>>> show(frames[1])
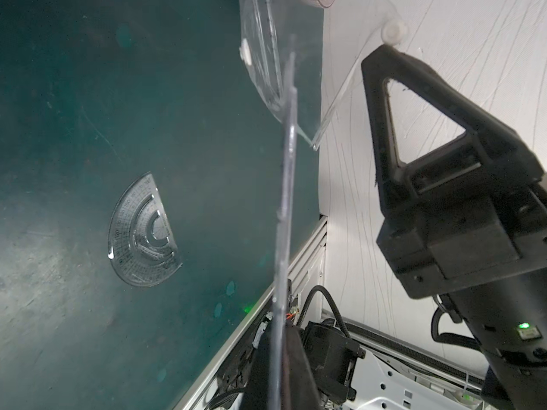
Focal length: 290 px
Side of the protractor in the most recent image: left.
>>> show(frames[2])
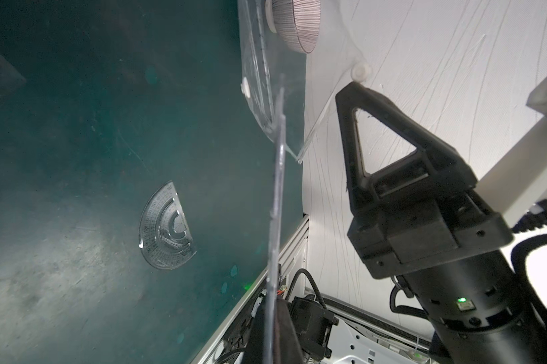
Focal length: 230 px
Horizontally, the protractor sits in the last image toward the left.
